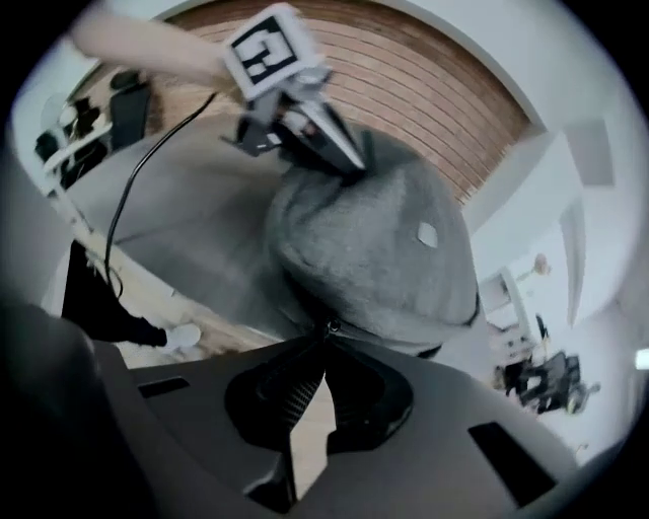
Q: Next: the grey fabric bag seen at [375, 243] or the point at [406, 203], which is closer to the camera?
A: grey fabric bag seen at [375, 243]
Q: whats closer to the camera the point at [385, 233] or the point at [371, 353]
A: point at [371, 353]
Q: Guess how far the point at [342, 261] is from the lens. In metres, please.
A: 0.116
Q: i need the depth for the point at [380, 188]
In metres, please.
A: 0.143
